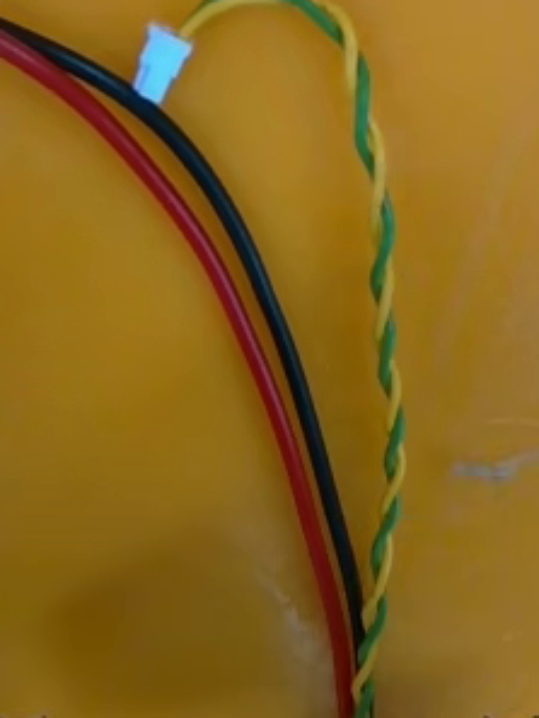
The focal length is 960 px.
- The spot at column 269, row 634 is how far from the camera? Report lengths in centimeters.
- about 11.7 centimetres
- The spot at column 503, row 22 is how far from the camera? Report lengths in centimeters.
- about 8.3 centimetres
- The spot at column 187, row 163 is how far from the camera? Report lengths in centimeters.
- about 8.5 centimetres
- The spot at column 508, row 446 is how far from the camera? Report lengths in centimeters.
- about 10.6 centimetres
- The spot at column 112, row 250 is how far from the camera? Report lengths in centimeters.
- about 9.1 centimetres
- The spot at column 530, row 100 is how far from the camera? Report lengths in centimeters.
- about 8.7 centimetres
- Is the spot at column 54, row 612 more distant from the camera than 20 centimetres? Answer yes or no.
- no
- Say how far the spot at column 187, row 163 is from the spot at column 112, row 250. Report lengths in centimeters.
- about 1.2 centimetres
